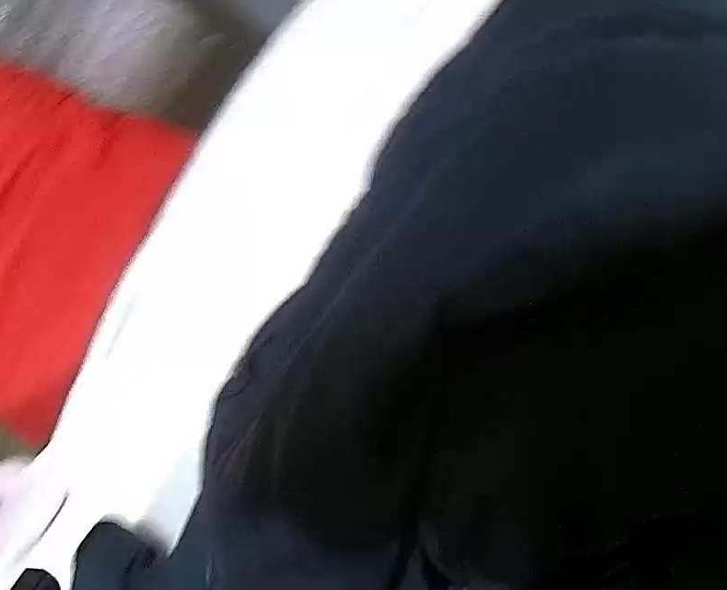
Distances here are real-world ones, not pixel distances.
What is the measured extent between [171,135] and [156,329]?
0.29 meters

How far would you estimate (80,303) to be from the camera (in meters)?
0.52

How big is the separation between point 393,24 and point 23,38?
55.3 centimetres

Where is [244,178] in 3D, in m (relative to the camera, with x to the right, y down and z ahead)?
(-0.082, -0.085, 0.391)

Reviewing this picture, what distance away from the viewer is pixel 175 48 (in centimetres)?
72.6

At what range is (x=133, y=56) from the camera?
2.286 ft

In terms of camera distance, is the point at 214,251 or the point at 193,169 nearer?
the point at 214,251

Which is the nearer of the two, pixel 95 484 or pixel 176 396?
pixel 176 396

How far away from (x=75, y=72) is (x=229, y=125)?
37.3cm

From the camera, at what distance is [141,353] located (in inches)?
15.23

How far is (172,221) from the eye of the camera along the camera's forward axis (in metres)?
0.45

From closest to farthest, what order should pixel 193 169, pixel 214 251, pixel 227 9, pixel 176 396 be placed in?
1. pixel 176 396
2. pixel 214 251
3. pixel 193 169
4. pixel 227 9

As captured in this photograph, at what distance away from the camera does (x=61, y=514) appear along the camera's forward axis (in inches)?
15.81

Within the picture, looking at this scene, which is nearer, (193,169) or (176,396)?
(176,396)

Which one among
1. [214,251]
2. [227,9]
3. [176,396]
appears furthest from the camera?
[227,9]

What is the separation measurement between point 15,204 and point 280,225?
1.316ft

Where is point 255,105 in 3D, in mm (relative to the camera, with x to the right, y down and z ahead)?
(-82, -161, 444)

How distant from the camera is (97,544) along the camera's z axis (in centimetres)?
22.5

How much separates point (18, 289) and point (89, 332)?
0.11 meters

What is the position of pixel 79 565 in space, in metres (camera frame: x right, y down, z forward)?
(-0.135, 0.128, 0.220)

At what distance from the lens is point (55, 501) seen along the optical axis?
1.347 ft

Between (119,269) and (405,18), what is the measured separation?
1.205ft

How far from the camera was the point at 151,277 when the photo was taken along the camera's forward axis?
42.7 cm
